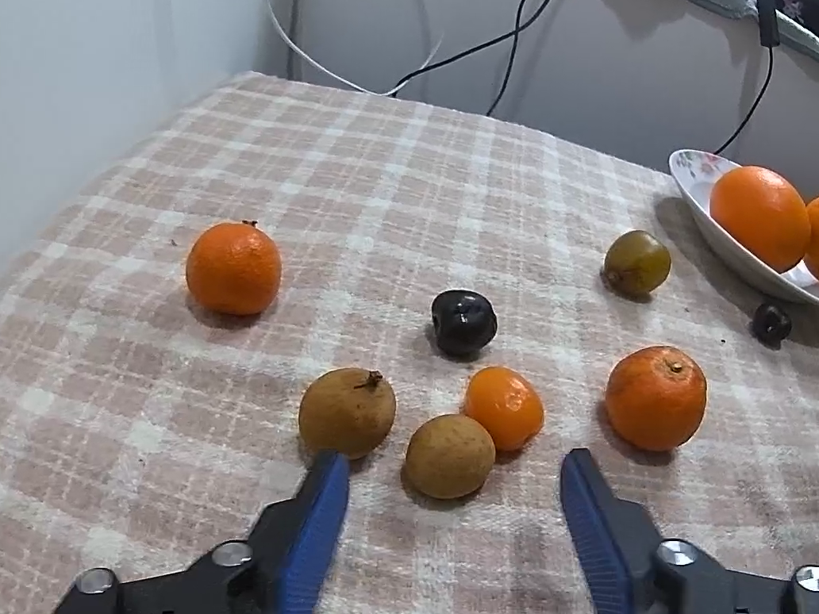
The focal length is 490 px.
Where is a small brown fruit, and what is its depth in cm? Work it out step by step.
Pixel: (347, 409)
Endpoints: (299, 404), (393, 420)
Size in pixels = sqrt((393 - 299)^2 + (420 - 404)^2) = 95 px
True size: about 2.7 cm
Distance = focal length * true size / size in pixels = 490 * 2.7 / 95 = 13.9 cm
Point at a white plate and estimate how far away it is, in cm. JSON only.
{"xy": [695, 170], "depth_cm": 33.2}
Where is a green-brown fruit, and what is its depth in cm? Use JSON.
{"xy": [638, 262], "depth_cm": 22.6}
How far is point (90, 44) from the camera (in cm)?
16.7
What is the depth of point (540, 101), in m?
0.491
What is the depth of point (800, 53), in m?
0.386
